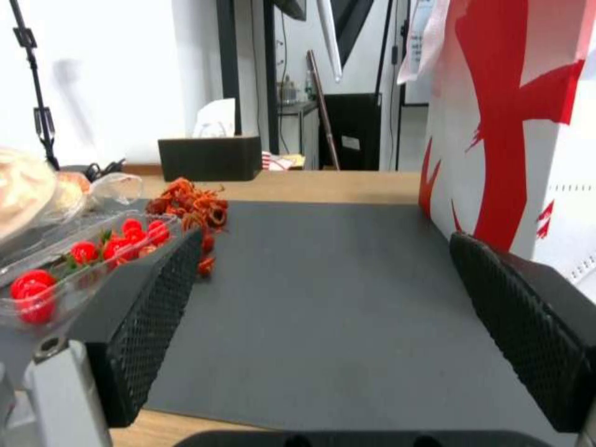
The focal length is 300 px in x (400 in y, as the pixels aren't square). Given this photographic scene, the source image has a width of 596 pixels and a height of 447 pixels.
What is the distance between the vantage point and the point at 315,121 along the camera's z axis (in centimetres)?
243.3

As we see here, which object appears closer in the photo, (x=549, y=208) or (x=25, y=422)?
(x=25, y=422)

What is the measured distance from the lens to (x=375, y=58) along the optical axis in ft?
8.359

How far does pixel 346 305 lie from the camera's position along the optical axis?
12.12 inches

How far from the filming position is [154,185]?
735mm

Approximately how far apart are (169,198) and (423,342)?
0.462 metres

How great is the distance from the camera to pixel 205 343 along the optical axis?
0.272 metres

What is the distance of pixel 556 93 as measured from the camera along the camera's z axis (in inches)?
8.50

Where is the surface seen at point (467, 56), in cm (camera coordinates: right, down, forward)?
(17.0, -12.9, 30.3)

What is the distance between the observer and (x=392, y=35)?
232.1cm

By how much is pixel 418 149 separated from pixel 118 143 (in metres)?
2.267

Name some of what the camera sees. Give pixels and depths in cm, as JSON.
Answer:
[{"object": "bag", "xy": [516, 124], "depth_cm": 24.9}]

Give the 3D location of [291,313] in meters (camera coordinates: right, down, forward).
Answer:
(-0.008, 0.066, 0.301)

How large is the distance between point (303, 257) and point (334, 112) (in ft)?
7.893

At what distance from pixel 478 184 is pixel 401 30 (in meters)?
2.319

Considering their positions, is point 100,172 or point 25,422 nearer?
point 25,422

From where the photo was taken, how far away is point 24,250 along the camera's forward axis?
17.20 inches

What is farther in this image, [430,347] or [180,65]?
[180,65]
